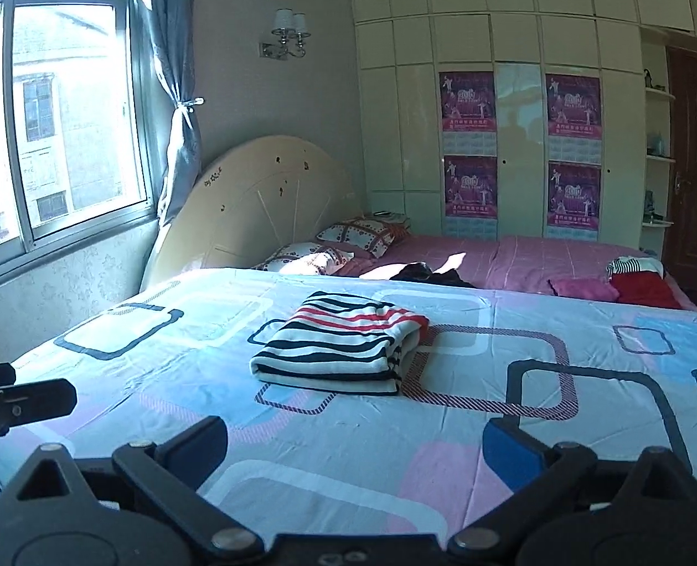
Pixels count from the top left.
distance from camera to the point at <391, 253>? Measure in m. About 2.269 metres
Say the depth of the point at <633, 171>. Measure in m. About 2.309 metres
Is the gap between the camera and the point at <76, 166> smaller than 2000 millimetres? Yes
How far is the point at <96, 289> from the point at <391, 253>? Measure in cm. About 151.5 centimetres
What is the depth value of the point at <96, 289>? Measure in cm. About 126.1 centimetres
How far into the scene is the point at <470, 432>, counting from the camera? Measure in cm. About 44.3 centimetres
